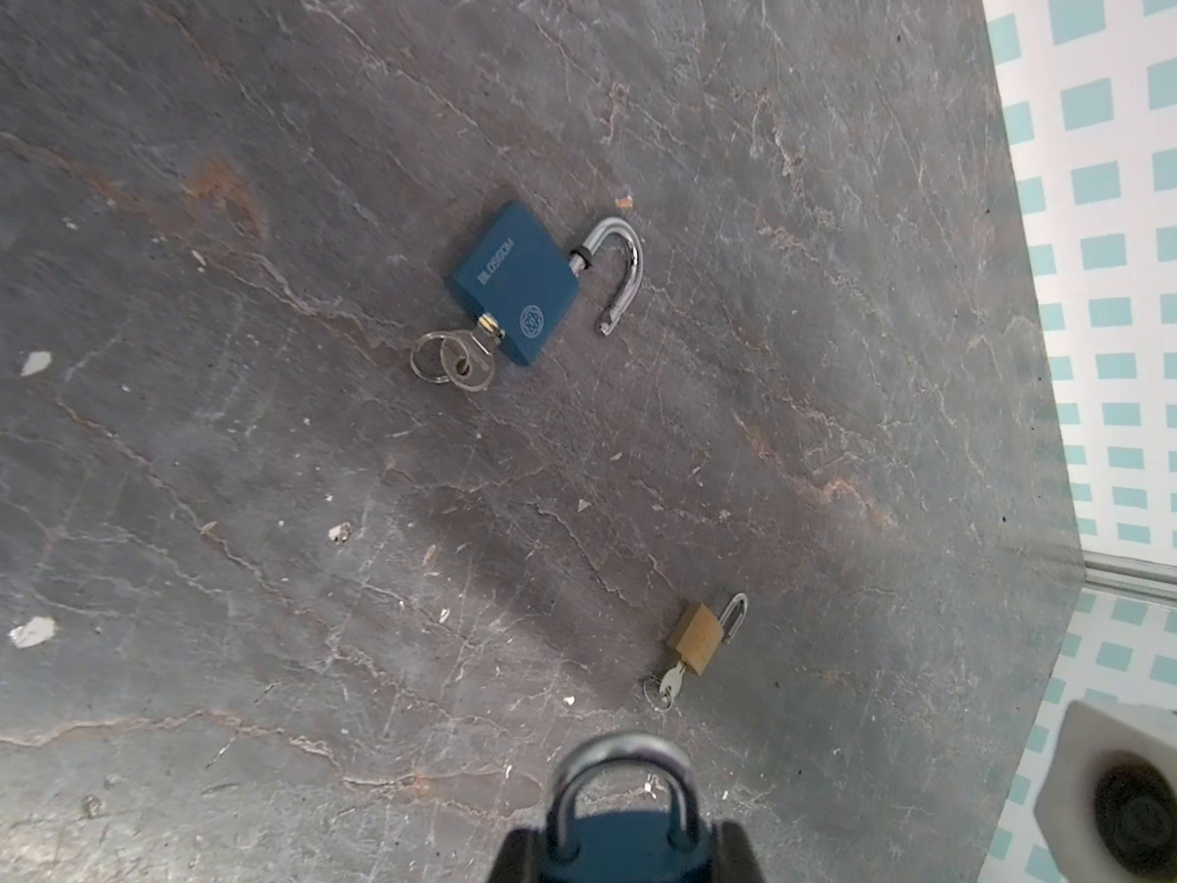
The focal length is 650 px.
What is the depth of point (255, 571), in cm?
18.7
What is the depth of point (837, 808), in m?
0.44
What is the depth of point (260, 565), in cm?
18.7
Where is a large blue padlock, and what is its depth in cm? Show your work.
Position in the image: (624, 863)
Opposite edges: (542, 861), (708, 870)
Span in pixels = √((708 - 542)² + (870 - 861)²) = 166 px
Actual span ≈ 2.1 cm
Depth = focal length · actual span / span in pixels = 650 · 2.1 / 166 = 8.2 cm
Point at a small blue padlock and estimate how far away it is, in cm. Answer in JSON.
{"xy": [513, 282], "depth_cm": 21.4}
